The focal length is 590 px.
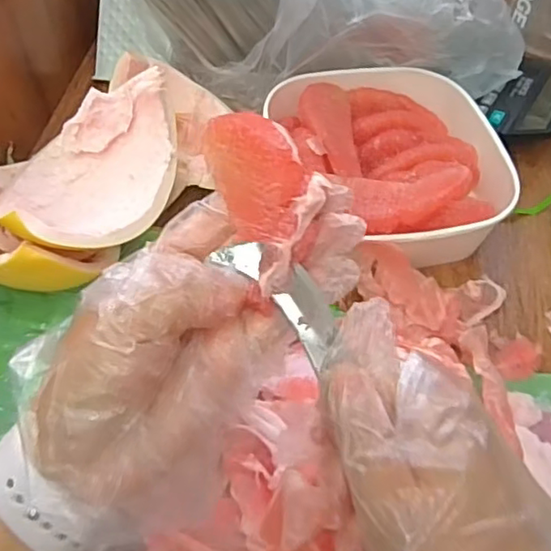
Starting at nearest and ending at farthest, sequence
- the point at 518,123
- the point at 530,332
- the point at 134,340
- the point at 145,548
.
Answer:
the point at 134,340, the point at 145,548, the point at 530,332, the point at 518,123

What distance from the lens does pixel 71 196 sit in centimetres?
39.0

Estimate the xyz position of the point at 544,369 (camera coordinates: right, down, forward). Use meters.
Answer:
(0.167, 0.053, 0.392)

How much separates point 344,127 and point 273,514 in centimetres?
26.0

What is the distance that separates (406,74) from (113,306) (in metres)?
0.33

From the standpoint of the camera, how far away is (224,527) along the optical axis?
318 mm

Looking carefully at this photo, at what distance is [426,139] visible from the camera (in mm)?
442

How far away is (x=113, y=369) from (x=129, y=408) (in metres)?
0.01

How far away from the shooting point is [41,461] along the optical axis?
0.738 feet

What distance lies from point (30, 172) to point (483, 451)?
0.31m

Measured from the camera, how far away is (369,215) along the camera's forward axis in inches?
14.40

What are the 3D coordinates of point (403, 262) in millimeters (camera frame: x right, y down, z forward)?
(78, -11, 369)

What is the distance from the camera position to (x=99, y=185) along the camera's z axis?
397 mm

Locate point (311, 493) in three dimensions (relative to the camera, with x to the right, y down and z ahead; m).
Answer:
(0.015, 0.084, 0.267)

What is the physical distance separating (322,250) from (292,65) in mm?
224

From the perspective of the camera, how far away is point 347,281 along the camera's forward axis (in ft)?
0.88

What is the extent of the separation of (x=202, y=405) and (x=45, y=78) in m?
0.36

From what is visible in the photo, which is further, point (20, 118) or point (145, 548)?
point (20, 118)

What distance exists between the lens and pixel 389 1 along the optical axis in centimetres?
36.9

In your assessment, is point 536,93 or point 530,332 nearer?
point 530,332

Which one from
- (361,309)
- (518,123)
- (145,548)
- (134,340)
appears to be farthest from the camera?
(518,123)

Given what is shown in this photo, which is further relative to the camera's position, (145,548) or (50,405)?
(145,548)

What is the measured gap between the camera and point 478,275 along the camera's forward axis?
42.5cm
